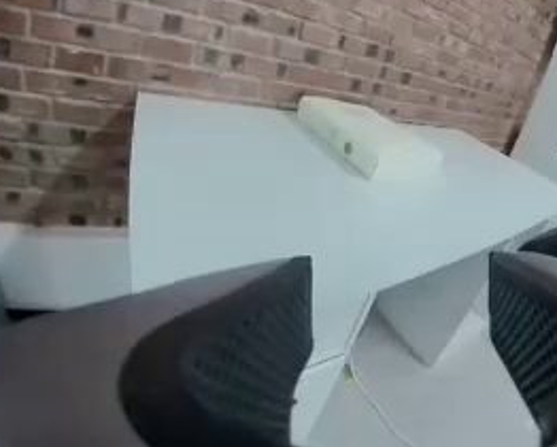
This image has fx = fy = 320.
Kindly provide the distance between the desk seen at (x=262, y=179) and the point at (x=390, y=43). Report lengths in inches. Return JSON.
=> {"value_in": 25.5}
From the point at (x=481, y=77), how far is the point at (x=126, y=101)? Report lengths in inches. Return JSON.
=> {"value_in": 51.3}
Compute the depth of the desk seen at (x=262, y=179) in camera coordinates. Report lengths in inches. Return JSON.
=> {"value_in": 22.5}
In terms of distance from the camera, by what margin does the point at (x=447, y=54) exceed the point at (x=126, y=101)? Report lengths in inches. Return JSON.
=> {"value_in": 7.7}
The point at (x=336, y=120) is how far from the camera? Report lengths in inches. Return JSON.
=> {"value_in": 28.2}
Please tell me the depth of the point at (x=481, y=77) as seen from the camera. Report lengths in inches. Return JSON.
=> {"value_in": 42.5}
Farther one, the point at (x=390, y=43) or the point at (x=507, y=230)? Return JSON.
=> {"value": "point at (x=390, y=43)"}
